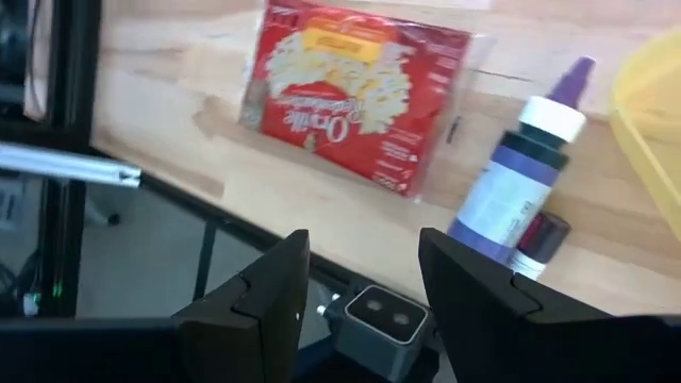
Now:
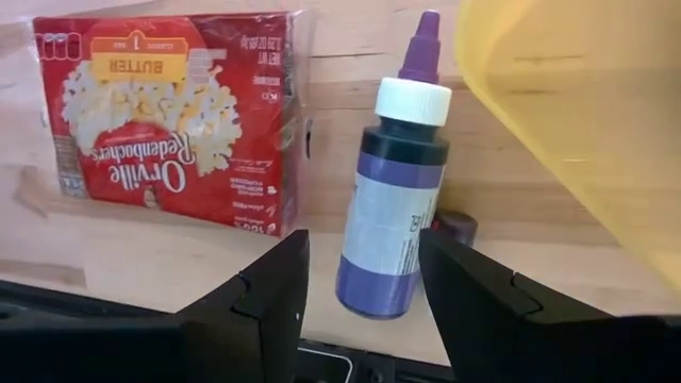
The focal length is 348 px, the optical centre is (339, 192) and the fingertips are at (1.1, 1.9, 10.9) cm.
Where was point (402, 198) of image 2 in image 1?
[522, 187]
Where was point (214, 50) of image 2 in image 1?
[405, 46]
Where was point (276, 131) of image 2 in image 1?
[432, 115]
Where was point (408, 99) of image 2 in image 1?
[550, 115]
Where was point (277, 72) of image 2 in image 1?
[448, 74]
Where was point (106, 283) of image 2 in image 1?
[238, 200]
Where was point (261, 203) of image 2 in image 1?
[401, 166]
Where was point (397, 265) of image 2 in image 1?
[501, 236]
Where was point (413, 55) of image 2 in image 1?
[562, 86]
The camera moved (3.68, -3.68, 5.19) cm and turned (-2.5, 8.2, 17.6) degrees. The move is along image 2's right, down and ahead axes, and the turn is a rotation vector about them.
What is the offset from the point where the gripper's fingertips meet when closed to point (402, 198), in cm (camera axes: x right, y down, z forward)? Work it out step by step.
Match in image 1: (522, 187)
Lens distortion: small
Corrected for the turn = (522, 187) rotated by (2.5, -8.2, -17.6) degrees = (452, 128)
Disparity in y = 128 - 198 = -70 px
Pixels from centre = 128 - 192 = -64 px
Depth = (focal length * move down - pixels from centre * move ahead) / disparity = (348 * (-3.68) - (-64) * 5.19) / (-70) = (-1280.64 - (-332.16)) / (-70) = -948.48 / (-70) = 13.5 cm
Right of the camera = (x - centre x) * depth / focal length = (402 - 339) * 13.5 / 348 = 2.4 cm
Down from the camera = (y - centre y) * depth / focal length = (198 - 192) * 13.5 / 348 = 0.2 cm
From the fingertips = (right, down, depth) - fingertips = (2.4, 0.2, 13.5) - (1.1, 1.9, 10.9) = (1.3, -1.7, 2.6) cm
Would closing now pinch that exact spot? no
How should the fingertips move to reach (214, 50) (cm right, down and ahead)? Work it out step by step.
Match in image 1: (405, 46)
Lens distortion: small
Corrected for the turn = (405, 46) rotated by (2.5, -8.2, -17.6) degrees = (306, 23)
Disparity in x = 306 - 214 = 92 px
Pixels from centre = 306 - 339 = -33 px
Depth = (focal length * move right - pixels from centre * move ahead) / disparity = (348 * 3.68 - (-33) * 5.19) / 92 = (1280.64 - (-171.27)) / 92 = 1451.91 / 92 = 15.8 cm
Right of the camera = (x - centre x) * depth / focal length = (214 - 339) * 15.8 / 348 = -5.7 cm
Down from the camera = (y - centre y) * depth / focal length = (50 - 192) * 15.8 / 348 = -6.4 cm
From the fingertips = (right, down, depth) - fingertips = (-5.7, -6.4, 15.8) - (1.1, 1.9, 10.9) = (-6.8, -8.3, 4.9) cm
Would closing now pinch that exact spot? no
